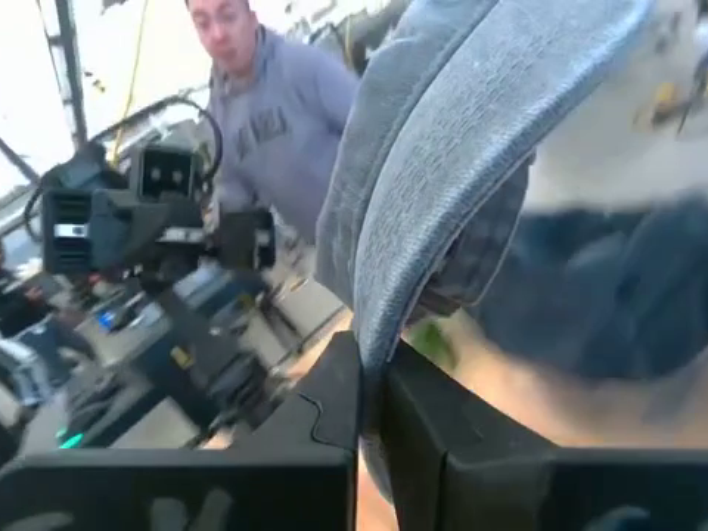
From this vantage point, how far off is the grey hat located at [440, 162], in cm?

Approximately 8.4 centimeters.

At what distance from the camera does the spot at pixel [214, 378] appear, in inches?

Approximately 25.7 inches.

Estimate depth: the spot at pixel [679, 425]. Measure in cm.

Approximately 40.3 centimeters.

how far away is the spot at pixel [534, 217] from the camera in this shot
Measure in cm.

Approximately 47.1 centimeters.

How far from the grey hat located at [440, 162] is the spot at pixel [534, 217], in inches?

Approximately 16.5 inches.

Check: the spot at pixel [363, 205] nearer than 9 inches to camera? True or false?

True.

